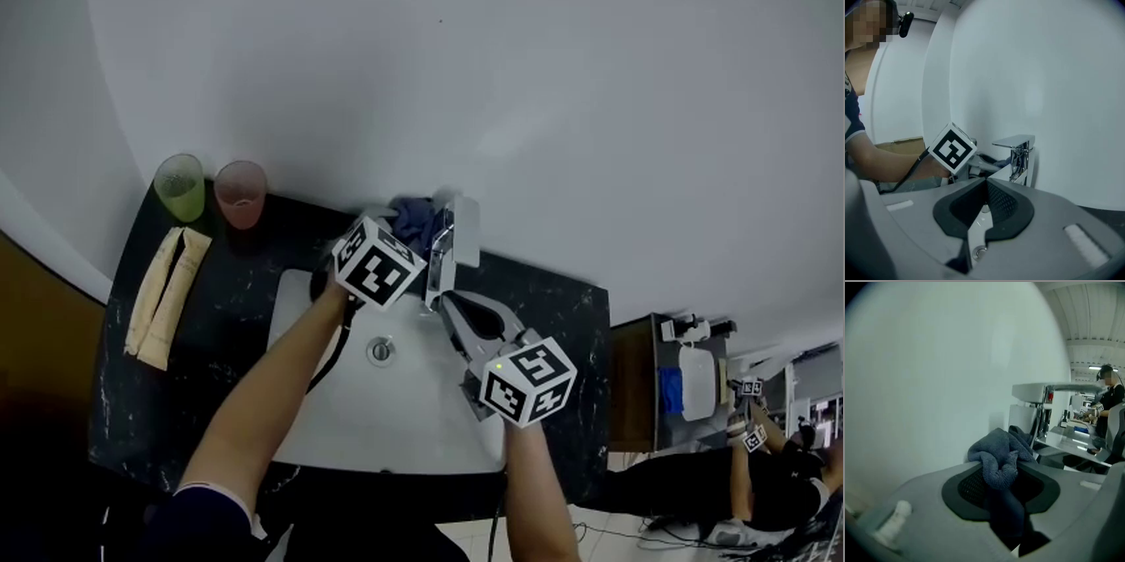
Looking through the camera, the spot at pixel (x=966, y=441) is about 0.116 metres away.
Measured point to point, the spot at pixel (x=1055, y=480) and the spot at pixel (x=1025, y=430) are 0.070 metres apart.
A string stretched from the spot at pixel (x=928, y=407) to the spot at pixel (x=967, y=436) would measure 0.062 metres.
